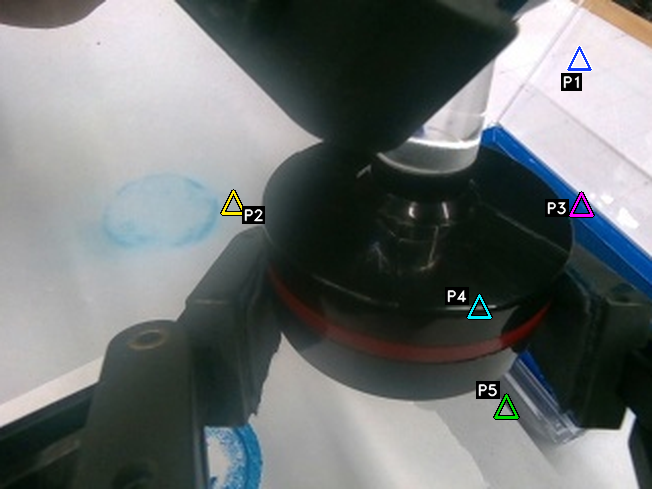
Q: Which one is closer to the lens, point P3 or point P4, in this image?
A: Point P4.
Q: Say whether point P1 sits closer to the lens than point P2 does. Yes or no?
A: No.
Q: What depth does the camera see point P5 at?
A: Approx. 15.5 cm.
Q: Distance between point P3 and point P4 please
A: Approx. 16.6 cm.
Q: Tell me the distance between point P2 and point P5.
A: Approx. 14.3 cm.
